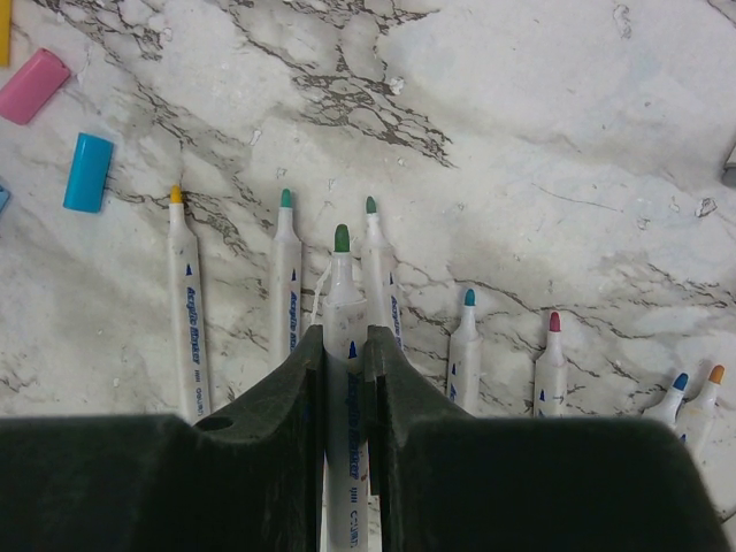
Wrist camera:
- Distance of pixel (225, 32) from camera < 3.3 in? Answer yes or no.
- No
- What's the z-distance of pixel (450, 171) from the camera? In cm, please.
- Close to 18.0 cm.
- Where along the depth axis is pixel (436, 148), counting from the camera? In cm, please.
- Estimated at 17.9 cm.
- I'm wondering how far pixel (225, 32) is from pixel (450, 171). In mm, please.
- My estimate is 103 mm.
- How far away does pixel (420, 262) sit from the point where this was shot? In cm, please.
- That's 18.6 cm.
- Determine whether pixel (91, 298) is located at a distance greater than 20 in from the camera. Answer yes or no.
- No
